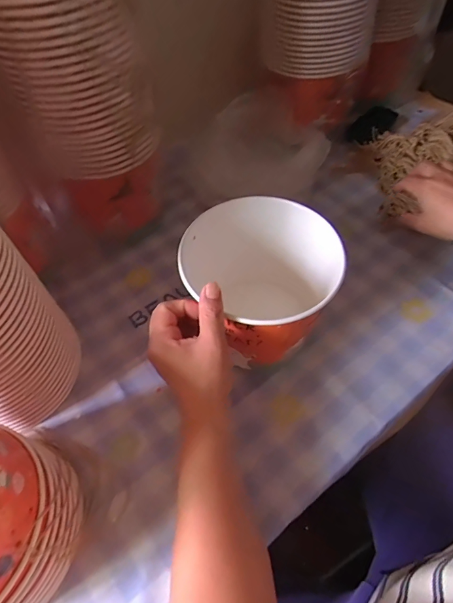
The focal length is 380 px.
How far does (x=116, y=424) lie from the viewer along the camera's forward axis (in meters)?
0.422

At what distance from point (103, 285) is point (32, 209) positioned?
13.1 cm

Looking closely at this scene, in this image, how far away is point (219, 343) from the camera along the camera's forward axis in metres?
0.317

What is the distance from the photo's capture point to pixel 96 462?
39.7 cm

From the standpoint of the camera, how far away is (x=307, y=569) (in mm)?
787

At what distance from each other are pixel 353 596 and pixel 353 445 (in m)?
0.200

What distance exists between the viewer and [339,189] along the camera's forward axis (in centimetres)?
62.9

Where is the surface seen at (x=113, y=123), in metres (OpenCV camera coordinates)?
(-0.125, -0.197, 0.424)

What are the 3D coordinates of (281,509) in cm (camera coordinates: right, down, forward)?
(5.3, 19.8, 36.5)

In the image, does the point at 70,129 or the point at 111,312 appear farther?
the point at 111,312

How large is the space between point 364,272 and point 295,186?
17.2cm

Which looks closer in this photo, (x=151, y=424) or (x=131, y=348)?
(x=151, y=424)

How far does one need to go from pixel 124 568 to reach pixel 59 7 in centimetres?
50.2

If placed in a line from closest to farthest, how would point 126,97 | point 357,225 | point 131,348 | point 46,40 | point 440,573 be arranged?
point 440,573, point 46,40, point 126,97, point 131,348, point 357,225

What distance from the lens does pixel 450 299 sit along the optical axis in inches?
19.67

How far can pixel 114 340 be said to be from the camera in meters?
0.484

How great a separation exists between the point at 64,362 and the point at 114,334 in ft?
0.238

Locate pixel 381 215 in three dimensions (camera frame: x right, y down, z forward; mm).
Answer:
(239, -132, 589)

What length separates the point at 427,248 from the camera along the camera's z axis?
54.3 cm

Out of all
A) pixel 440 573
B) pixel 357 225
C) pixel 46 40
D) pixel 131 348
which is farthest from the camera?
pixel 357 225

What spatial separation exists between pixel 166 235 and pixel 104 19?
11.22 inches

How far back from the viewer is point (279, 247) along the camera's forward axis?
0.473 meters

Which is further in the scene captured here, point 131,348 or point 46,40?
point 131,348
